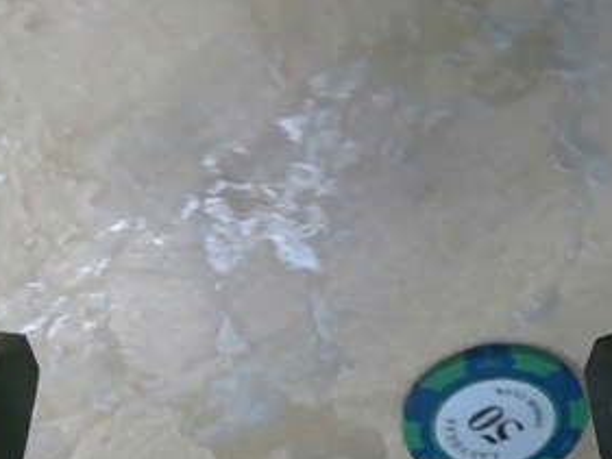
At what distance from the camera does the spot at pixel (138, 3) appear (inches)? No need to be exact. Format: JSON
Answer: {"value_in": 6}
the depth at the loose chip at pixel (495, 414) (inches)? No need to be exact. Format: JSON
Answer: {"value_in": 8}
is the camera less than 20 inches away from the spot at pixel (525, 349)
Format: JSON
Answer: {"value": true}
Find the real distance, not the image one, between the spot at pixel (138, 3) and the loose chip at pixel (495, 414). (in inches) No need to be exact. Format: JSON
Answer: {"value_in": 4}
Find the distance between the spot at pixel (445, 401) and the camera. (in inches) No need to be exact. Format: JSON
Answer: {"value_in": 8}
How far from the camera would you say the spot at pixel (162, 216) is (inches)? No need to be exact. Format: JSON
Answer: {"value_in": 7}
